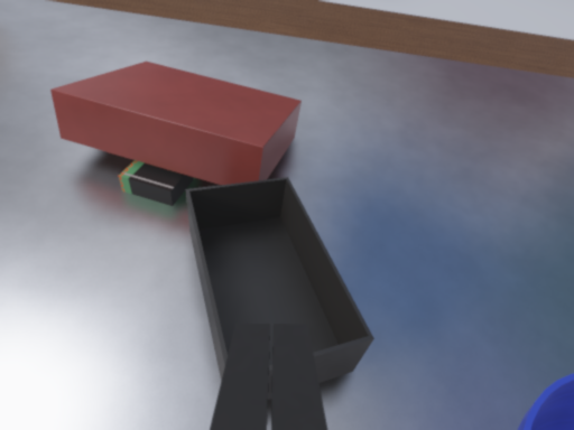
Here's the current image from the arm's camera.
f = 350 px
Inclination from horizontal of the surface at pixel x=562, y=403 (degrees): 71
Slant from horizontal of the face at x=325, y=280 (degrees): 90
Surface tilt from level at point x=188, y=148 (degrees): 81
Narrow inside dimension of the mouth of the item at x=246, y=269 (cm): 6.8
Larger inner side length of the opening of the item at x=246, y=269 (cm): 12.3
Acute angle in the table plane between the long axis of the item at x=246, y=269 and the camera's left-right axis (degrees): 71
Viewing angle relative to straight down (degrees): 46
